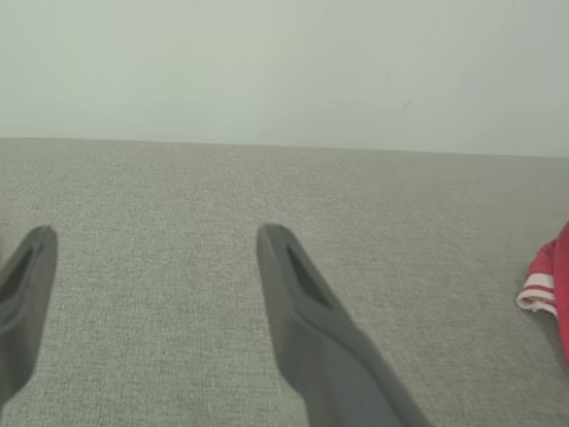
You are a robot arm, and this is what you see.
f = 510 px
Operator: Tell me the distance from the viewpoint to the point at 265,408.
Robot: Looks like 0.222 metres.
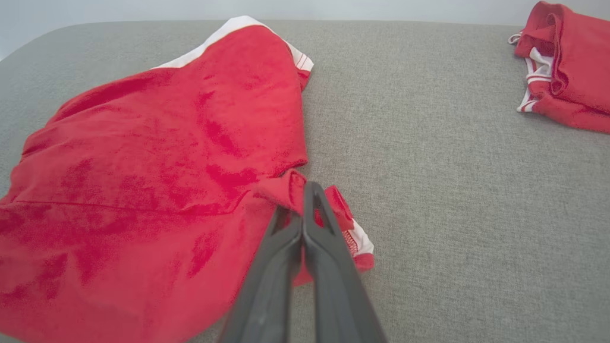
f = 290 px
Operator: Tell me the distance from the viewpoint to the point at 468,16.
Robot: Looks like 0.510 metres.
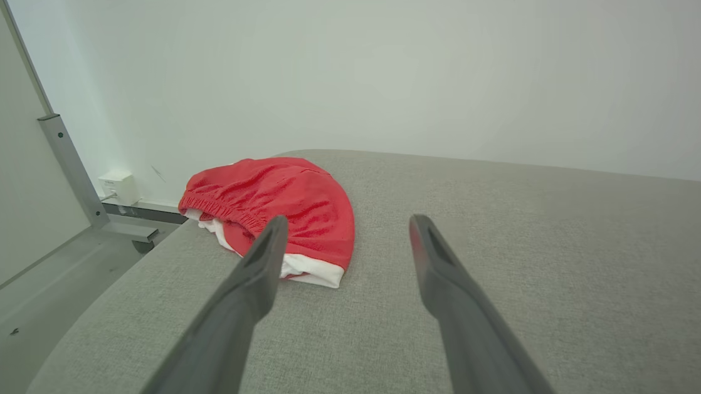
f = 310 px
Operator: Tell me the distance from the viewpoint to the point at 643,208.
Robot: Looks like 0.336 metres.
